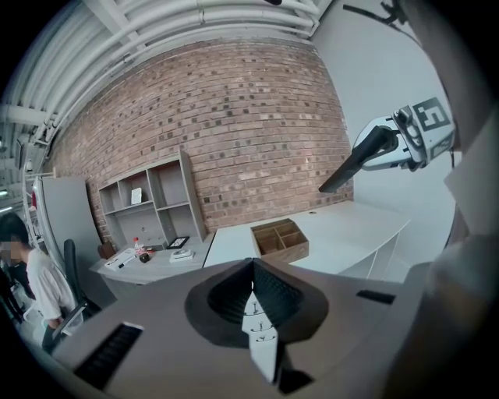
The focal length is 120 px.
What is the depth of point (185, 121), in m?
0.690
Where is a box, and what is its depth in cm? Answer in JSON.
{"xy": [279, 240], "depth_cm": 44.4}
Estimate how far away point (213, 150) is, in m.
0.754
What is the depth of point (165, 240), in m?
0.699
